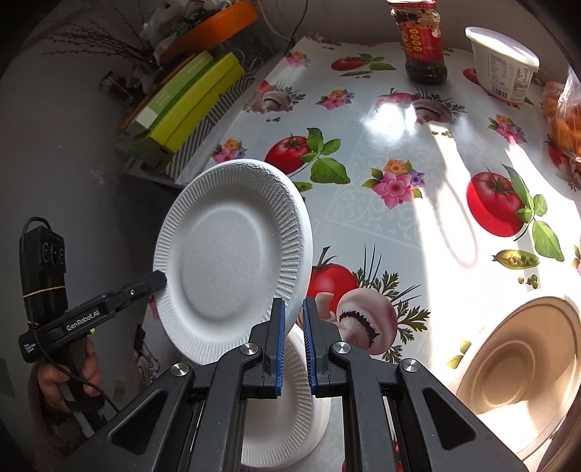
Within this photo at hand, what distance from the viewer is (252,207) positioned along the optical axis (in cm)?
17.0

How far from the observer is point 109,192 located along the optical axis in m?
0.737

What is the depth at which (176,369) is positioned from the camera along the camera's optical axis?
2.48 inches

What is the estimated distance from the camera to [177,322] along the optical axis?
17.6 cm

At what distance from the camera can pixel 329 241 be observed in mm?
203

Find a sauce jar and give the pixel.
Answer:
(423, 44)

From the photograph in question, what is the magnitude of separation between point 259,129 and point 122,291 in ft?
0.979

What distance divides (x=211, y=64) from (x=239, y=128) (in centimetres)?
25.6

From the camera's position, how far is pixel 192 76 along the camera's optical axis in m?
0.358

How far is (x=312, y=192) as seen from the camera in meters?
0.232

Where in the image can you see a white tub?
(503, 65)

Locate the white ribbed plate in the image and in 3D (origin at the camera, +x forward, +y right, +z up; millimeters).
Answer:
(232, 269), at (167, -44, -17)

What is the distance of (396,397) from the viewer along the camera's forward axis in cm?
6.1

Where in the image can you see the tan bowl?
(523, 367)

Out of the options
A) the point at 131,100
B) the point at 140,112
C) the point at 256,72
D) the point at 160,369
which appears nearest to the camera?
the point at 160,369

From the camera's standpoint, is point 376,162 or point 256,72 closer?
point 376,162

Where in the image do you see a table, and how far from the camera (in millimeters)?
(418,225), 169 millimeters

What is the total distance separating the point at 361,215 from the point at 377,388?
164 millimetres

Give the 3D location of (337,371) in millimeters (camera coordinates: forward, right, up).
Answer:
(70, 17, -45)

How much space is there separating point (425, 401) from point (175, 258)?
223mm

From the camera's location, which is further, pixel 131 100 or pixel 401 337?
pixel 131 100

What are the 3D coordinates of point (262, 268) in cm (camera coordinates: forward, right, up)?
(15.4, -1.9, -1.5)
